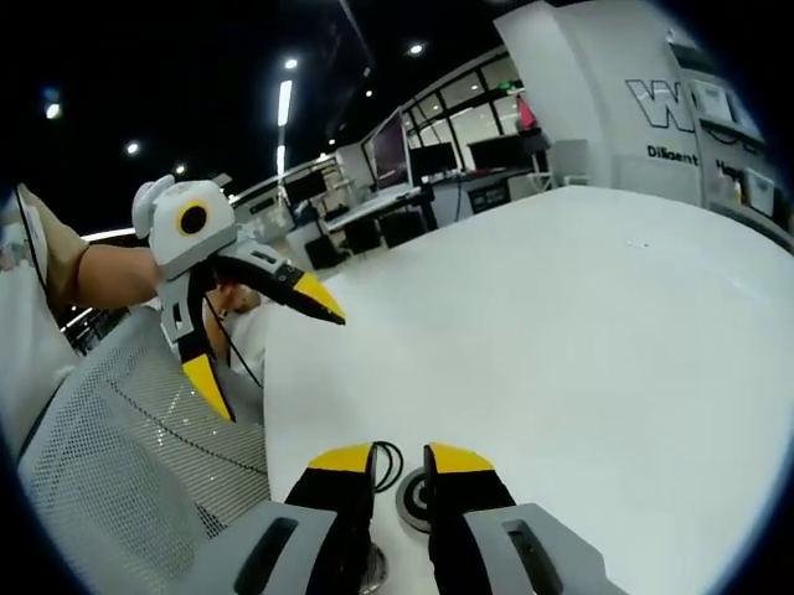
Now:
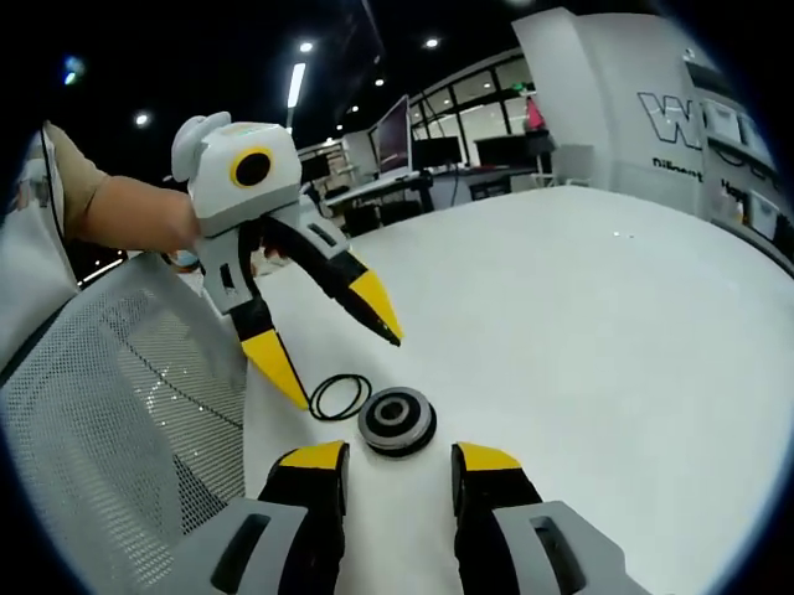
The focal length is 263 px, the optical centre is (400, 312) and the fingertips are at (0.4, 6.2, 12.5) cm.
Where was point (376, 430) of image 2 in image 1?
[413, 512]
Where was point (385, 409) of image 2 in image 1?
[420, 493]
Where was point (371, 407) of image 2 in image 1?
[408, 487]
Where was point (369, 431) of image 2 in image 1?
[405, 509]
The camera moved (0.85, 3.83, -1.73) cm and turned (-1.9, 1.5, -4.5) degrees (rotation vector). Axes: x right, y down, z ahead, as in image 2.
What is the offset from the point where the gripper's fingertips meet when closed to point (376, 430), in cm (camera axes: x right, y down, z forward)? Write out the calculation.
Match in image 1: (413, 512)
Lens distortion: too large to triangulate
Estimated depth ≈ 13.1 cm
Right of the camera ≈ -1.3 cm
Down from the camera ≈ 6.4 cm
From the fingertips = (right, down, depth) - fingertips = (-1.3, 6.4, 13.1) - (0.4, 6.2, 12.5) = (-1.7, 0.2, 0.6) cm
Between the fingers? maybe
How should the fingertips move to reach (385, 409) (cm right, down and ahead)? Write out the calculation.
Match in image 1: (420, 493)
Lens distortion: too large to triangulate
Estimated depth ≈ 14.1 cm
Right of the camera ≈ -0.9 cm
Down from the camera ≈ 5.5 cm
From the fingertips = (right, down, depth) - fingertips = (-0.9, 5.5, 14.1) - (0.4, 6.2, 12.5) = (-1.3, -0.7, 1.6) cm
Between the fingers? no
